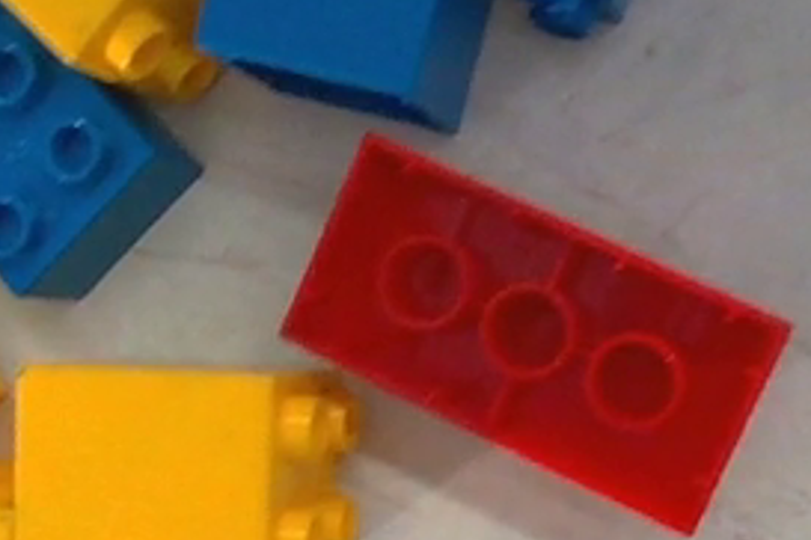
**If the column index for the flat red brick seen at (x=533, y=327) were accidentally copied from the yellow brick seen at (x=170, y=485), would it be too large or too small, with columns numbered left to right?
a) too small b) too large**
a

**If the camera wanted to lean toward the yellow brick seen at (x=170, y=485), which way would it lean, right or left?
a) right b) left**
b

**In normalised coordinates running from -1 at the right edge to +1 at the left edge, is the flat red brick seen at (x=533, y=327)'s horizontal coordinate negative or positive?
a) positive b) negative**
b

